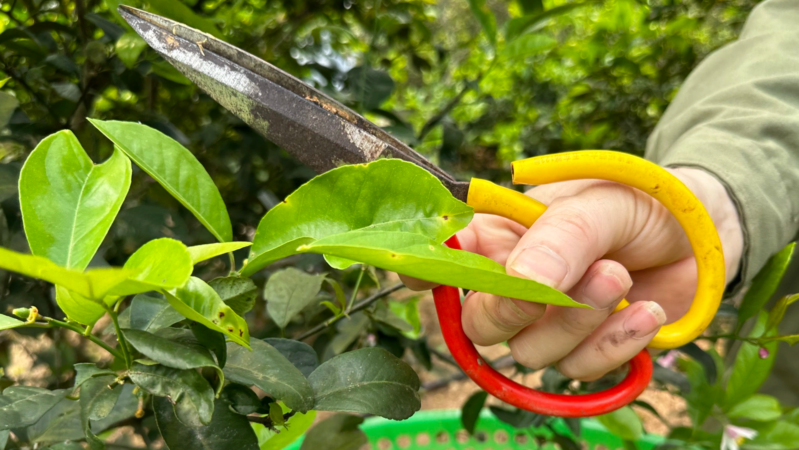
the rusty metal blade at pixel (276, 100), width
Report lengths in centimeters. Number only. 1.8
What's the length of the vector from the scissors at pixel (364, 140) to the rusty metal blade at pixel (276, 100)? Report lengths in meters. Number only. 0.027
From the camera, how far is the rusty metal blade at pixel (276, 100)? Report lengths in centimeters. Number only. 21.6
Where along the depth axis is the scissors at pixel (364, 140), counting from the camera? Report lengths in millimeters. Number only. 219
